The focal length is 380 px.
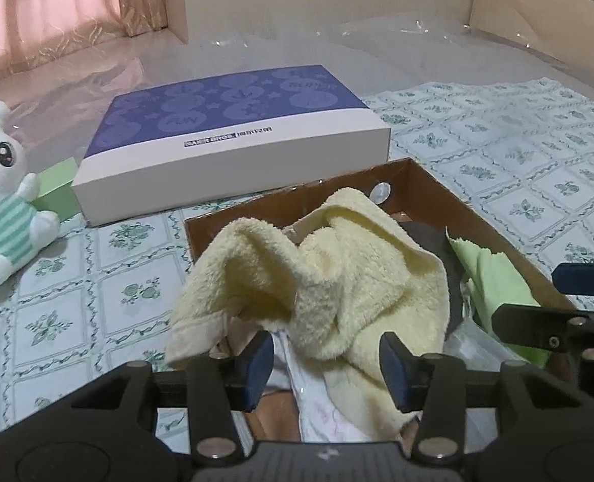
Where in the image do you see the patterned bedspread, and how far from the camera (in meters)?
(565,189), 0.397 meters

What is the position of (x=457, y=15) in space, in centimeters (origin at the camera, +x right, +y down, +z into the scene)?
(68.3, -100.2, 133.6)

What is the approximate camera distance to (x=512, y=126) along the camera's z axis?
1.723ft

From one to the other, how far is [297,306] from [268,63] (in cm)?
74.9

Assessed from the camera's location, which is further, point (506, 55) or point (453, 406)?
point (506, 55)

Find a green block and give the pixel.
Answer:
(57, 189)

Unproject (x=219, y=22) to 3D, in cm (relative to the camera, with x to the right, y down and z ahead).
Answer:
(-25.9, -69.1, 104.1)

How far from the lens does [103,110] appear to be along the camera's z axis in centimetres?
64.7

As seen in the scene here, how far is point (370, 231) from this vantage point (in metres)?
0.244

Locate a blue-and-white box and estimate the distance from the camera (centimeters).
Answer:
(231, 138), 39.3 centimeters

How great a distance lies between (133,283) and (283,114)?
0.840 feet

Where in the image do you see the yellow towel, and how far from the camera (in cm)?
[318,276], 18.9 cm

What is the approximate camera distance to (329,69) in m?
0.750

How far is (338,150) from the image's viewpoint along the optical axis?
403 millimetres

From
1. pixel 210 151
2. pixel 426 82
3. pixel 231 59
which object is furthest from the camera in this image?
pixel 231 59

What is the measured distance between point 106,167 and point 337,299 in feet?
1.007

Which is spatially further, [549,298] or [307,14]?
[307,14]

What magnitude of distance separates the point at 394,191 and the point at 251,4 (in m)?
1.016

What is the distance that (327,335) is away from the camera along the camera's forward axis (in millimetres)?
202

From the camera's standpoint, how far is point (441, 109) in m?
0.575

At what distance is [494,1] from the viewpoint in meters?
1.204
